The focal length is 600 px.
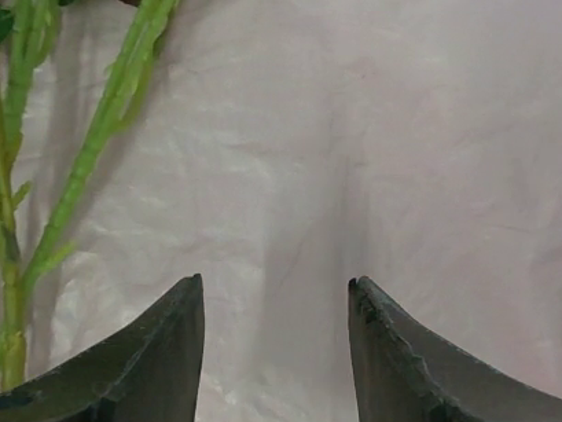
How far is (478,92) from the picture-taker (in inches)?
8.15

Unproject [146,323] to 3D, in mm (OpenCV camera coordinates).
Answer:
(-25, 21, 109)

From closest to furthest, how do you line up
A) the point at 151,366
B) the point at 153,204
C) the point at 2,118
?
1. the point at 151,366
2. the point at 2,118
3. the point at 153,204

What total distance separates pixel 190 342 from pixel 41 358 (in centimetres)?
10.3

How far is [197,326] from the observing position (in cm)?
13.3

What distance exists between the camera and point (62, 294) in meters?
0.204

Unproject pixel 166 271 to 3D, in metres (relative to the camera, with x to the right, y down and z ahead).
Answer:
(-0.039, 0.021, 0.204)

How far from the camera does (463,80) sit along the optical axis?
0.209 m

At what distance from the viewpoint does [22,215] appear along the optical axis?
0.682ft

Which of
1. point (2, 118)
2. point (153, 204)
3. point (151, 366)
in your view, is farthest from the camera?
point (153, 204)

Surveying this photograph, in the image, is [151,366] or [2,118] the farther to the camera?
[2,118]

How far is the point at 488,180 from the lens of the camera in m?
0.201

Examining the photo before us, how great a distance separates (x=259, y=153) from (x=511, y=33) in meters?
0.099

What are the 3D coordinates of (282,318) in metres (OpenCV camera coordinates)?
(0.000, 0.036, 0.199)

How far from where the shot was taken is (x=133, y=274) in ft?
0.669

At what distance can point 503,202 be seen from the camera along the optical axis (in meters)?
0.199

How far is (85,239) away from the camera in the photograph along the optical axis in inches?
8.12

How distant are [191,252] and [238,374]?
0.145 ft

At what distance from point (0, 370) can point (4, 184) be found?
6.2 cm

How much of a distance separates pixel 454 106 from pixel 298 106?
0.177 ft

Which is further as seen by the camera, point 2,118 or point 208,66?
point 208,66

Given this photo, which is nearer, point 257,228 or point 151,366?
point 151,366

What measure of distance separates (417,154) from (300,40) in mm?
59
